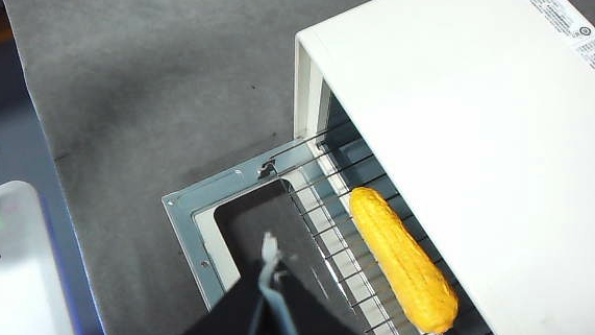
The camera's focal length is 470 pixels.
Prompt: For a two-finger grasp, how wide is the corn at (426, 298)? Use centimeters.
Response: 3.8

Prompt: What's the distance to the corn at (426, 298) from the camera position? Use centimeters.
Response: 36.0

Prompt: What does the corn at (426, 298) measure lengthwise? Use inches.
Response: 5.2

